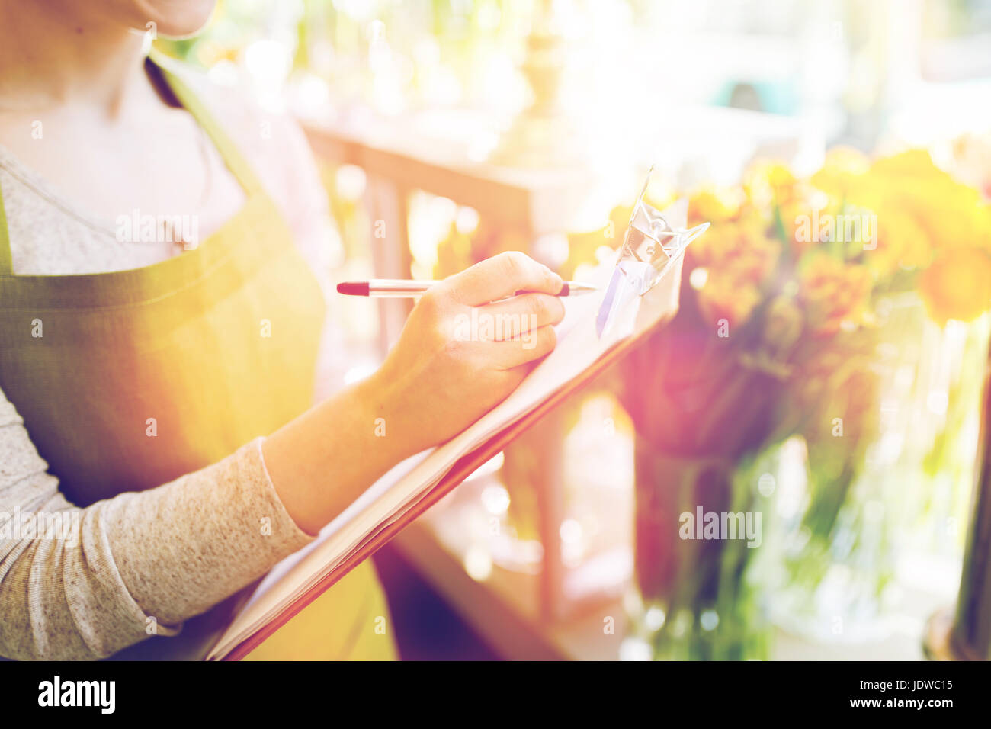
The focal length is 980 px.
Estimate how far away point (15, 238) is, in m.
0.457
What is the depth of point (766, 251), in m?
0.557
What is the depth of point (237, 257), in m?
0.539
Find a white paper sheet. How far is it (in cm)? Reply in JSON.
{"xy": [453, 451], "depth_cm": 41.0}
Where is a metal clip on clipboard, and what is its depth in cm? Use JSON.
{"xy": [641, 258], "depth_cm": 43.9}
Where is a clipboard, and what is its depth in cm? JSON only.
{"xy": [496, 442], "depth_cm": 40.6}
